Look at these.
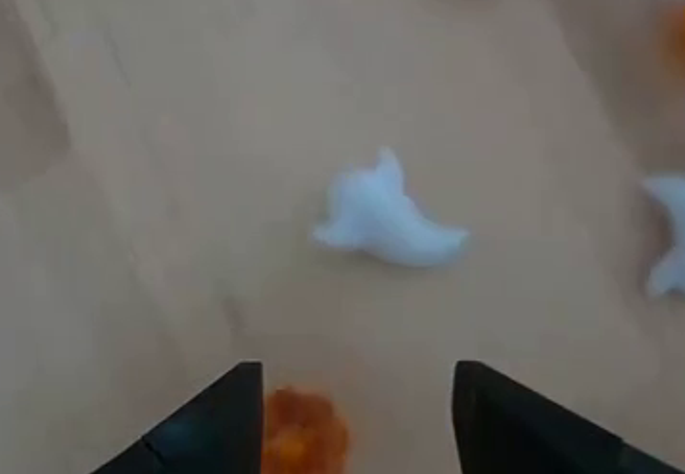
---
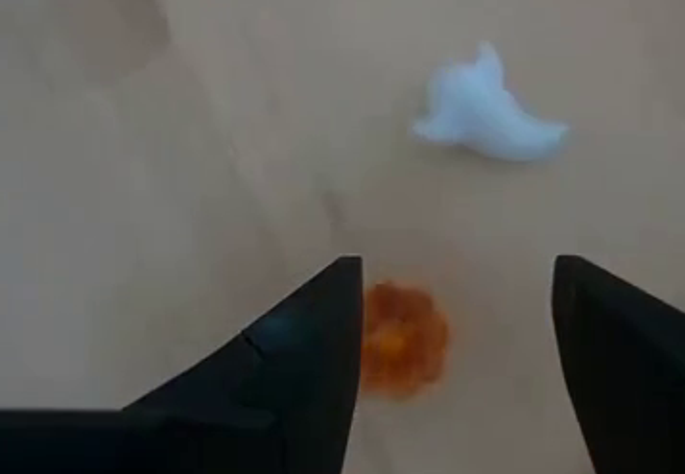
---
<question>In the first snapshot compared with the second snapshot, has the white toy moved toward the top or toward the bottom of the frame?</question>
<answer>Toward the bottom</answer>
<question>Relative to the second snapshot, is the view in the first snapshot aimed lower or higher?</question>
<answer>Higher</answer>
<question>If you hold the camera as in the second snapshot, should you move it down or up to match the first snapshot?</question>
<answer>Up</answer>
